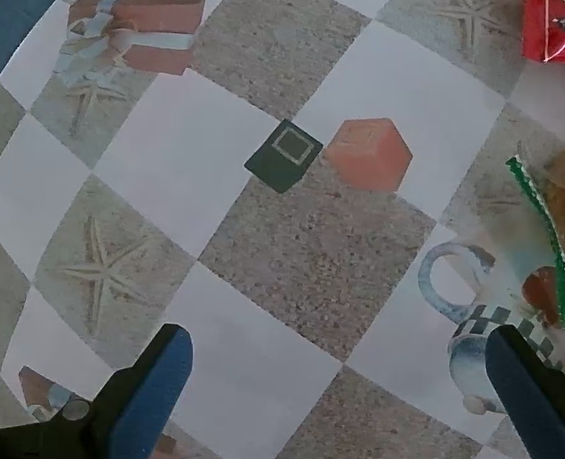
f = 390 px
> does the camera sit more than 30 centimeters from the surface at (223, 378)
no
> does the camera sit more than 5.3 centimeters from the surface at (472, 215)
yes
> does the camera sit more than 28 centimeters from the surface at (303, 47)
no
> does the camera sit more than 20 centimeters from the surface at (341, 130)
no
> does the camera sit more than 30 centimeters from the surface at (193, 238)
no
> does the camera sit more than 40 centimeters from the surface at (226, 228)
no
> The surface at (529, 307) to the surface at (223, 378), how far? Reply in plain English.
My estimate is 11.8 centimeters.
